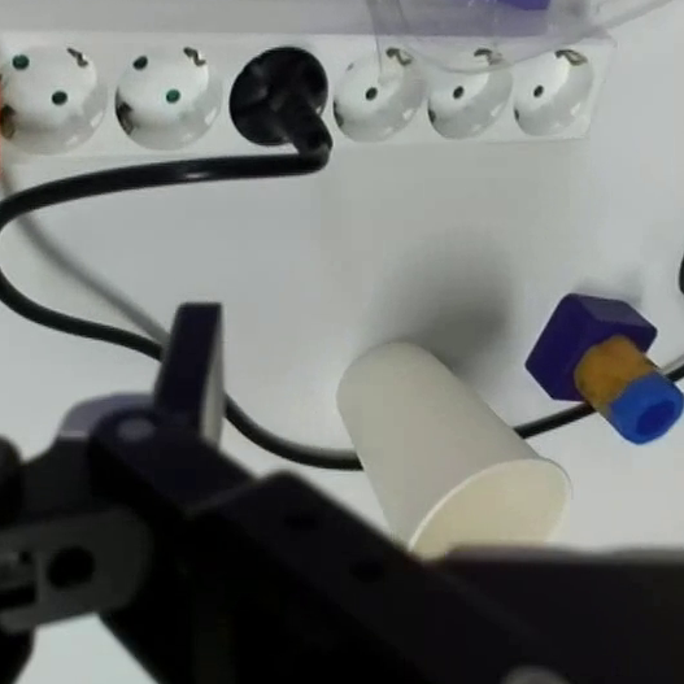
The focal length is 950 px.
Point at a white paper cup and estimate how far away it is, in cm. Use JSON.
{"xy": [470, 491], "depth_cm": 42.9}
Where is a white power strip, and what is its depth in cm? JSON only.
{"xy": [112, 69], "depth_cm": 32.7}
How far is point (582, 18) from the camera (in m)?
0.440
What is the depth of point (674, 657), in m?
0.084
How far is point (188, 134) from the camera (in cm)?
35.6
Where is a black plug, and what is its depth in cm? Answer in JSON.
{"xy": [279, 88], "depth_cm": 34.3}
